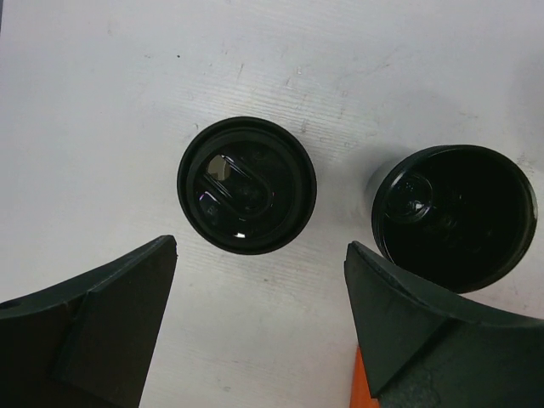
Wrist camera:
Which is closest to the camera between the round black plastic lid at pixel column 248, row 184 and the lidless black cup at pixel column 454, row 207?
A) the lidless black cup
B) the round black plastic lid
B
